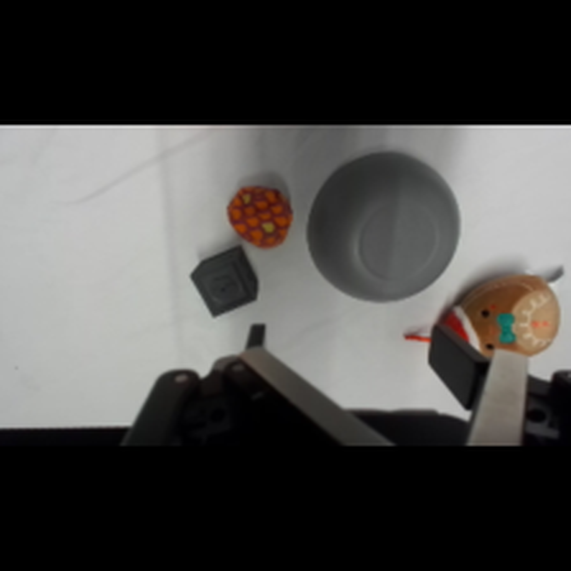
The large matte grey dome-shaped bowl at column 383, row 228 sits 12.3 inches from the camera.
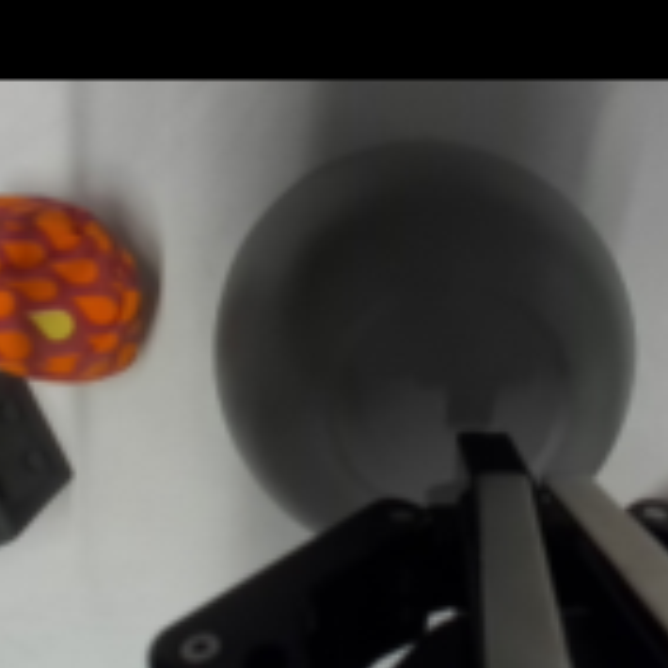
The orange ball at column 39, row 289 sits 7.7 inches from the camera.
